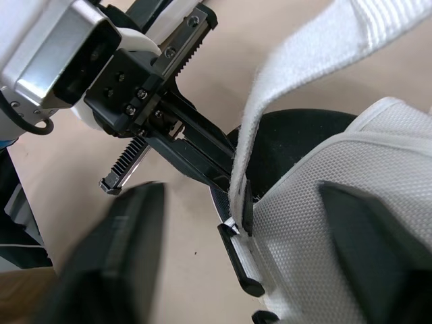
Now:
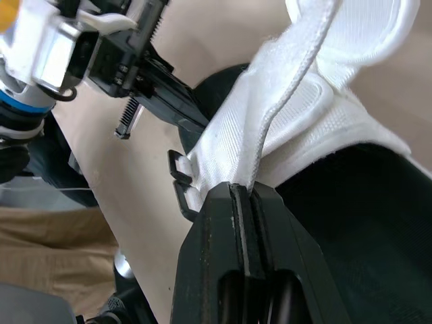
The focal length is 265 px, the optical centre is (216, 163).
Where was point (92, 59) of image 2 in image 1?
[104, 77]
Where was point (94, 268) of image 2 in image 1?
out of view
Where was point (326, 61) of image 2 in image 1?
out of view
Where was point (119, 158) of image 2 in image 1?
[96, 219]
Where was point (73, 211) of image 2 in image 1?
[4, 275]
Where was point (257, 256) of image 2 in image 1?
on the gripper
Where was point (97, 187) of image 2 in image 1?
[57, 256]
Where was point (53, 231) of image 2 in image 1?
out of view
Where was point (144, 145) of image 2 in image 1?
hidden
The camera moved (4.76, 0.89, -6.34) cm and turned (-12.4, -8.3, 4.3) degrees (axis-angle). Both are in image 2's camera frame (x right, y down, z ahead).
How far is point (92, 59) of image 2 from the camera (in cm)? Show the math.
In image 1: (104, 77)
Lens distortion: small
Corrected for the turn = (104, 77) rotated by (12.4, 8.3, -4.3) degrees = (130, 22)
Parallax in x = 130 − 92 = 38 px
Pixels from centre = 130 − 216 = -86 px
Depth = (focal length × move right − pixels from centre × move ahead) ÷ parallax = (265 × 4.76 − (-86) × (-6.34)) ÷ 38 = (1261.4 − 545.24) ÷ 38 = 716.16 ÷ 38 = 18.8 cm
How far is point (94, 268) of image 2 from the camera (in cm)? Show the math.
In image 1: out of view, so can't triangulate
Estimated depth ≈ 77.8 cm
